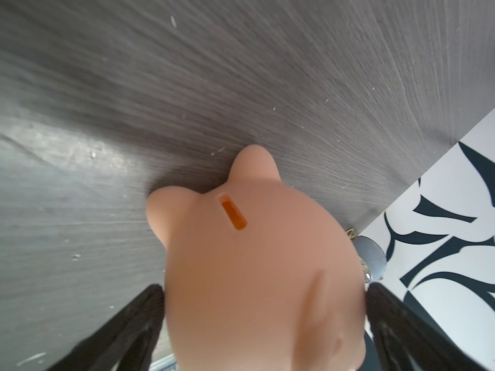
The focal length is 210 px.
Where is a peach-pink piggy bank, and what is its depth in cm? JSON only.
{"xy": [264, 281], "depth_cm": 7.6}
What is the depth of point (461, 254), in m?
0.489
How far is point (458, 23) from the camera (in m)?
0.170
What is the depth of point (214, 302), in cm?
7.5
